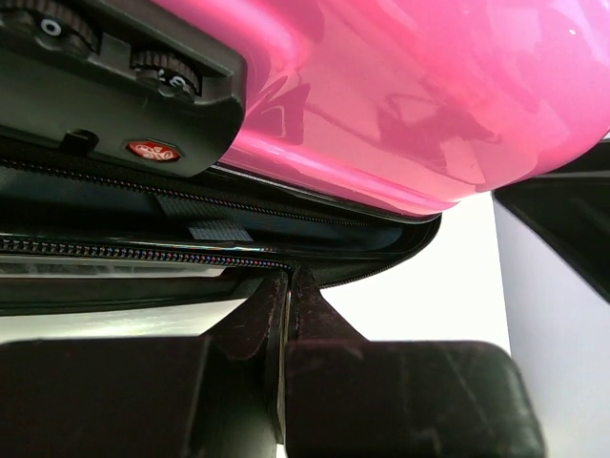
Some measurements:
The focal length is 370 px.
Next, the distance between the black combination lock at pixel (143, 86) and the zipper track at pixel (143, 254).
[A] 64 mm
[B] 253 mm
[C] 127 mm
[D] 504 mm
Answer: A
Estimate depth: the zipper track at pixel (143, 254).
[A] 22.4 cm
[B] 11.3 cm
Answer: B
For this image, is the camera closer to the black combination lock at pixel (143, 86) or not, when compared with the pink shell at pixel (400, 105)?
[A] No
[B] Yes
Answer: B
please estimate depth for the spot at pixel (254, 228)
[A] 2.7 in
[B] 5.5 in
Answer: B
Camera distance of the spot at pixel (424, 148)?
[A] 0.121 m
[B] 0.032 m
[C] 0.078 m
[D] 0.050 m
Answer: A
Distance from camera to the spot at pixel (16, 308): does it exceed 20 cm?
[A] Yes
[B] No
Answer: B
